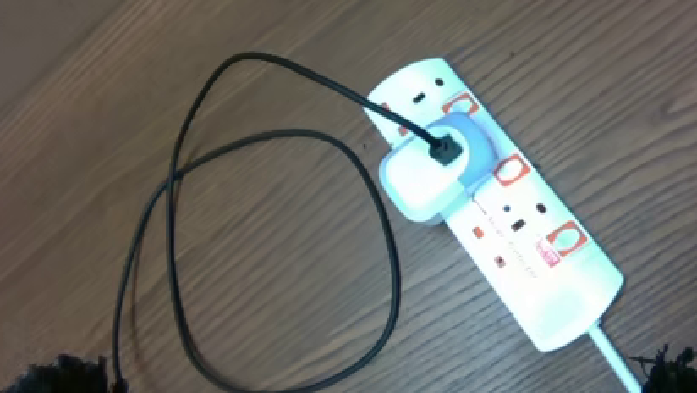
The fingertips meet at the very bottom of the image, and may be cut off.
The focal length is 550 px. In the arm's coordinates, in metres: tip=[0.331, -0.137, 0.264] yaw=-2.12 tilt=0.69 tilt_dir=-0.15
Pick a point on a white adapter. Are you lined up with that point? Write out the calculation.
White adapter: pixel (554, 275)
Where the gripper would land if lowered straight down: (513, 323)
Error right in the picture ~ 0.027 m
Error up in the picture ~ 0.029 m
Picture right, in the arm's axes = (cos(yaw), sin(yaw)) = (cos(-2.12), sin(-2.12)) = (-0.522, -0.853)
Picture up, in the arm's axes = (-sin(yaw), cos(yaw)) = (0.853, -0.522)
Move = error right * picture right + error up * picture up = 0.027 * (-0.522, -0.853) + 0.029 * (0.853, -0.522) = (0.011, -0.038) m
Target = tip + move = (0.331, -0.137) + (0.011, -0.038) = (0.342, -0.175) m
Distance to move = sqrt(0.011**2 + (-0.038)**2) = 0.040 m
Lined up (within 0.02 m)? 0.040 >= 0.02, so no
